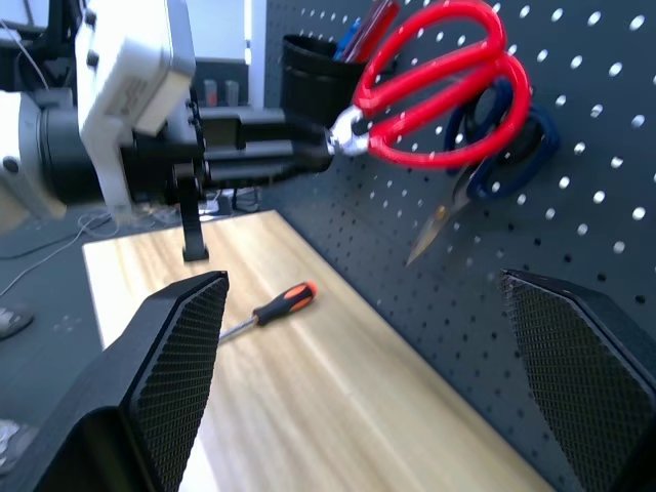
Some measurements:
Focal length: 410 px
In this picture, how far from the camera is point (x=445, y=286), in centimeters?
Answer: 38.7 cm
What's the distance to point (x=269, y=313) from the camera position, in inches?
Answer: 17.5 in
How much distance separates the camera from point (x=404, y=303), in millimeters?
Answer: 446 mm
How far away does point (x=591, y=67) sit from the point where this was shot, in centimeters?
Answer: 24.3 cm
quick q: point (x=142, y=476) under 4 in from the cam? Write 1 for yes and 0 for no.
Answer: 1
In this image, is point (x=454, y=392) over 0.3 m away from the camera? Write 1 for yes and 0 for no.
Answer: 1
